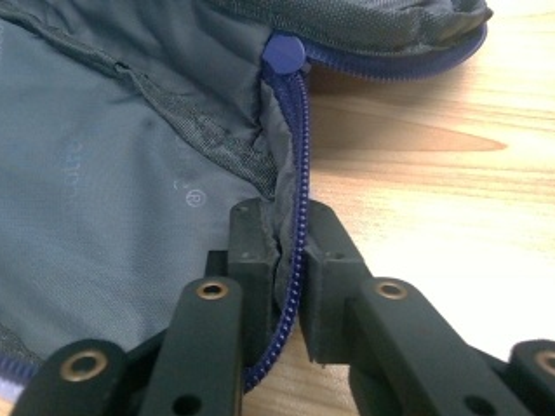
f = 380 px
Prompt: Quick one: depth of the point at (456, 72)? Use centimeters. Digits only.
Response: 15.3

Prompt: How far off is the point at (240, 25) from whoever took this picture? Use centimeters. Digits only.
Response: 9.5

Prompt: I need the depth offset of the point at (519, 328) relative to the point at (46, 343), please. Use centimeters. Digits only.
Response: 2.3

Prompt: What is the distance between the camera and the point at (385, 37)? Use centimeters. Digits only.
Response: 8.9

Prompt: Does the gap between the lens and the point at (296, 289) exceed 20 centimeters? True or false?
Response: False

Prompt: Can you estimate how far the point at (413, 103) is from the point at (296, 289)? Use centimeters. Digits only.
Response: 9.9

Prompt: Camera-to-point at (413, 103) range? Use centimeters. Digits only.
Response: 14.7

